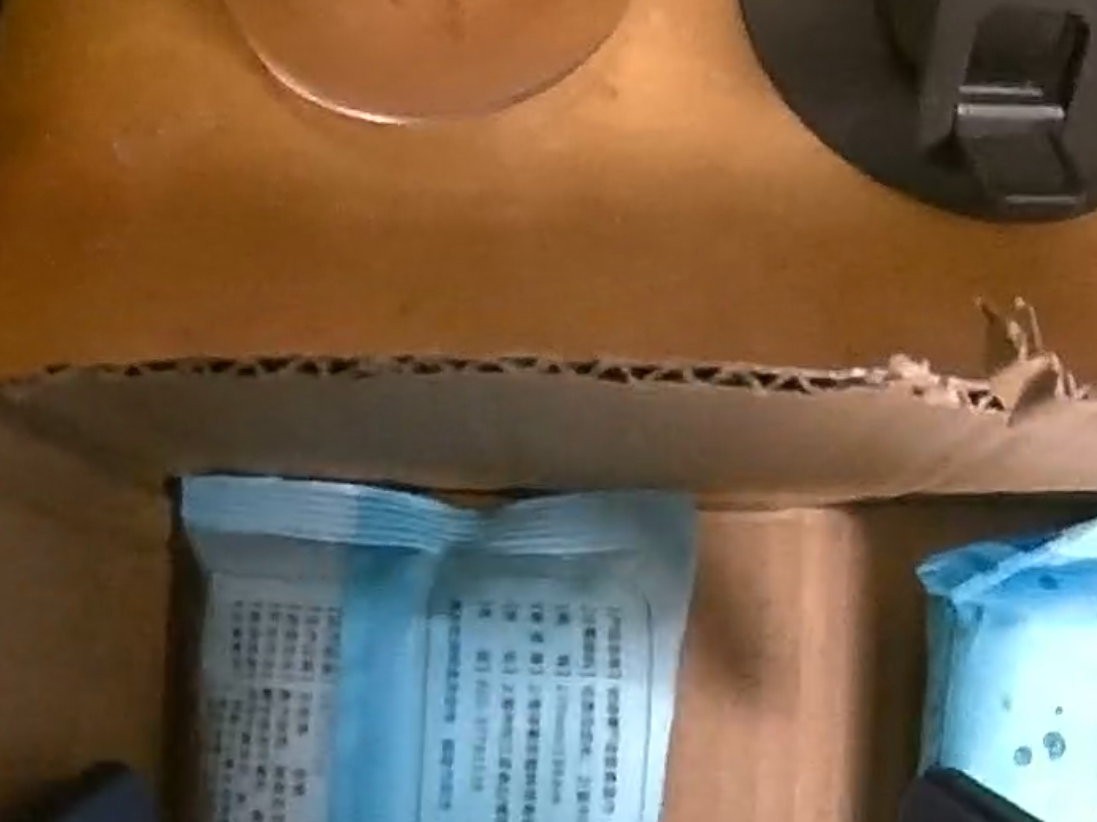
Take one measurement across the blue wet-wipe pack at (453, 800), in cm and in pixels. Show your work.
Physical span ≈ 6.4 cm
Endpoints: (200, 800), (660, 800)
Apparent span = 660 - 200 = 460 px
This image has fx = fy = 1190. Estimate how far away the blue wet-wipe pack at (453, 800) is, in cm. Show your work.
Depth = focal length * physical span / apparent span = 1190 * 6.4 / 460 = 16.6 cm
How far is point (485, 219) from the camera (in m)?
0.191
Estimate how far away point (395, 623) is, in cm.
15.8
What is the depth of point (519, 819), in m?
0.155
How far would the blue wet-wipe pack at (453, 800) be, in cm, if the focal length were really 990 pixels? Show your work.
Depth = focal length * physical span / apparent span = 990 * 6.4 / 460 = 13.8 cm
